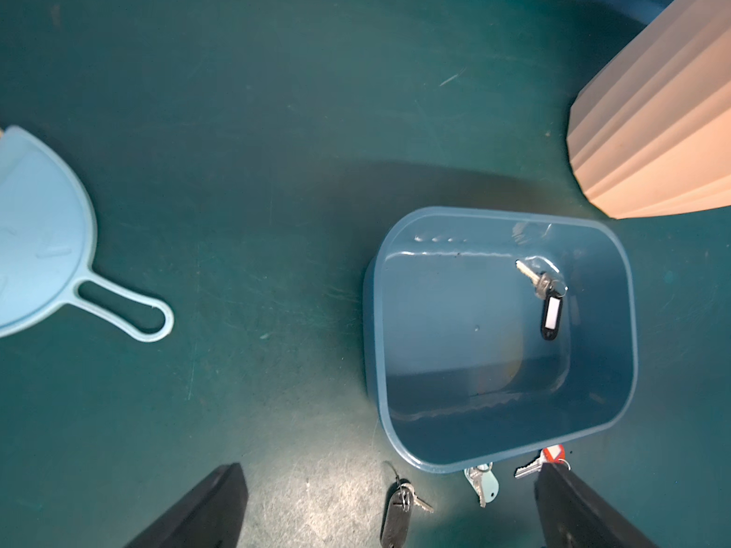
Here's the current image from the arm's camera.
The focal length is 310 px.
Looking at the image, does the blue-grey storage box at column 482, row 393 sit to the right of the end effector? Yes or no? yes
how much further does the gripper need to advance to be level with the blue-grey storage box Around 153 mm forward.
